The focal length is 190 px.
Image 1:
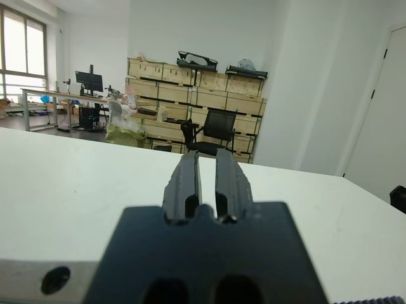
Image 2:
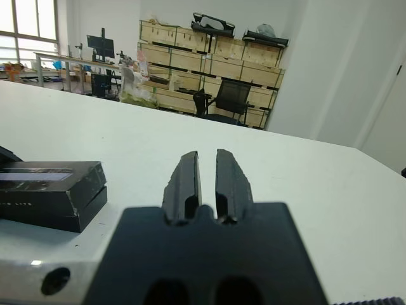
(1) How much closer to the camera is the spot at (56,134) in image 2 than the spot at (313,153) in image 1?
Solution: 7.3 feet
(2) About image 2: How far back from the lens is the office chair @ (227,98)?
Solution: 8.4 feet
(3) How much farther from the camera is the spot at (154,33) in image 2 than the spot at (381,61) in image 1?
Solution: 1.7 feet
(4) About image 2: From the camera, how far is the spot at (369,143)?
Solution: 7.7 feet
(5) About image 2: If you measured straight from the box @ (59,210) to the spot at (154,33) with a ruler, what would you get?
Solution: 10.8 feet
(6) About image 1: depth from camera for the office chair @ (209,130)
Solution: 8.7 feet
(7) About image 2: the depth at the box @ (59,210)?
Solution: 0.5 feet
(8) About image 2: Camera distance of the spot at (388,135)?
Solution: 6.9 feet
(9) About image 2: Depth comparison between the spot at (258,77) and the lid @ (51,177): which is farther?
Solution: the spot at (258,77)
